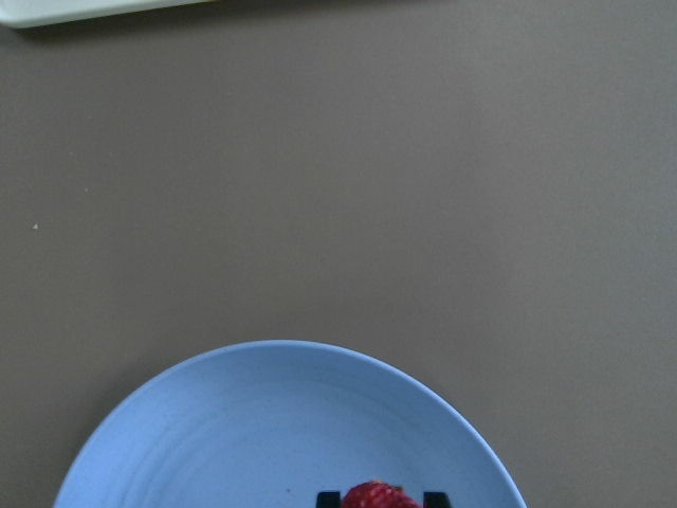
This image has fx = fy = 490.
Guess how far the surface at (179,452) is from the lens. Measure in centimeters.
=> 23.7 cm
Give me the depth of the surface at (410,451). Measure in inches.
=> 9.0 in
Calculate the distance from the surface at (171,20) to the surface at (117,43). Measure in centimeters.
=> 3.4 cm
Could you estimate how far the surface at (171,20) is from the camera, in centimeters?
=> 27.4 cm
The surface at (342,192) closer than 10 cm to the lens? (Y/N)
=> N
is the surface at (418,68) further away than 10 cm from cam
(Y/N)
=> Y
